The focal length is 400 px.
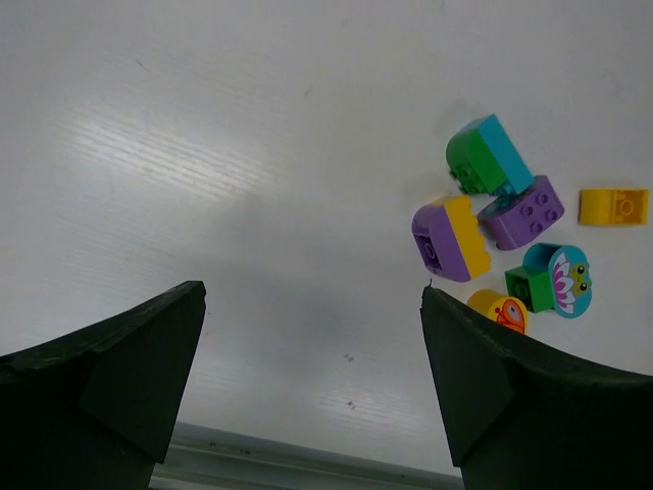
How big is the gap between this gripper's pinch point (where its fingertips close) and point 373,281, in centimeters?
18.3

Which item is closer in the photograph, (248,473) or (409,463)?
(248,473)

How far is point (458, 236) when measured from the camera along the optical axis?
0.996 feet

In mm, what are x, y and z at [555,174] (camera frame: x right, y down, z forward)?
(202, -66, 350)

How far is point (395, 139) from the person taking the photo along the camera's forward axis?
31.7cm

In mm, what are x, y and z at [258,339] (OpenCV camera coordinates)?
(-53, 71, 313)

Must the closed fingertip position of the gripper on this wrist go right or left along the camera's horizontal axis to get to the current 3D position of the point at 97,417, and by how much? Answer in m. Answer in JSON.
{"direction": "left", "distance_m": 0.042}

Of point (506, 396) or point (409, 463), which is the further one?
point (409, 463)

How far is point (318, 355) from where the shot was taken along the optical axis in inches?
12.77

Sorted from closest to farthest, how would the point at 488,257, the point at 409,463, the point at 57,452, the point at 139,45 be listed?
the point at 57,452 → the point at 139,45 → the point at 488,257 → the point at 409,463

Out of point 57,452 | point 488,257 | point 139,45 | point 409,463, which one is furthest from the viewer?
point 409,463

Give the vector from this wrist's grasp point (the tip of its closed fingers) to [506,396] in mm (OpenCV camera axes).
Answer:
(41, 12, -72)

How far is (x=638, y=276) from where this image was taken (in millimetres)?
381

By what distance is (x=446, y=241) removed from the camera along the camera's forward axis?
0.302 meters

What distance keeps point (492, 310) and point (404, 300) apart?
0.069 metres

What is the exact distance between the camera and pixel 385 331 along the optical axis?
13.13 inches

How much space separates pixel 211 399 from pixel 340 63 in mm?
276

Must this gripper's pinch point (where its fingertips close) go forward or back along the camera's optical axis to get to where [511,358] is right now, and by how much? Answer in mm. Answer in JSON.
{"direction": "back", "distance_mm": 70}

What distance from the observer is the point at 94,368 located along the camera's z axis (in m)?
0.081

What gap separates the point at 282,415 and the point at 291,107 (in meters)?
0.242

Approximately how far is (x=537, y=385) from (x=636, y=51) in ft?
1.393

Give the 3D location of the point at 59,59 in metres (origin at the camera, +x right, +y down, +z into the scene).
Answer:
(-0.178, -0.126, 0.264)

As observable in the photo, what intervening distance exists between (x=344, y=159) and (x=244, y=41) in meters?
0.111

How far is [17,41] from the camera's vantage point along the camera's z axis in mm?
259

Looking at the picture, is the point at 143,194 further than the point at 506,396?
Yes

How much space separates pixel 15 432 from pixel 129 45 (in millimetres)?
283

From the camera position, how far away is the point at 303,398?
12.84 inches
